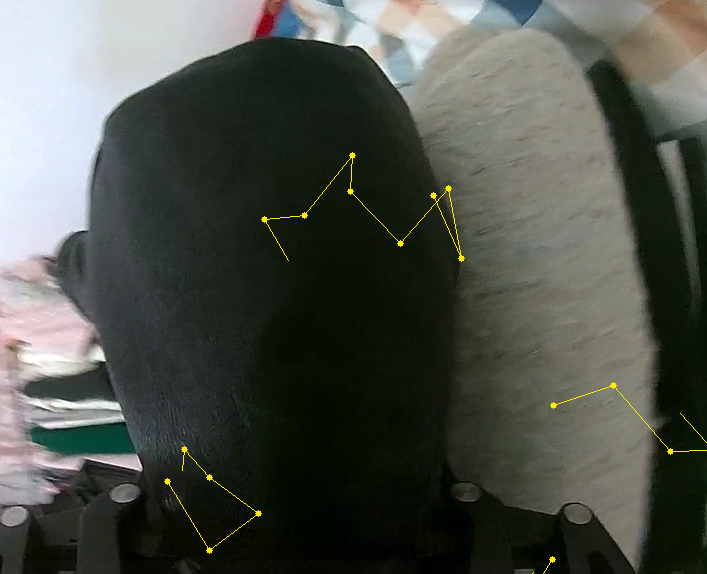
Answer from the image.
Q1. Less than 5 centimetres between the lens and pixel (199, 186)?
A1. no

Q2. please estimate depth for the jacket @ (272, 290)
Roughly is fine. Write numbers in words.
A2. eight centimetres

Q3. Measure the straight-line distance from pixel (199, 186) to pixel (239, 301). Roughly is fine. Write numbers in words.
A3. three centimetres

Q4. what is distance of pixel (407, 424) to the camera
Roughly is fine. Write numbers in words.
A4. eight centimetres

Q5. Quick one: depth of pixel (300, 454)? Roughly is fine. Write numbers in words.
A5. seven centimetres

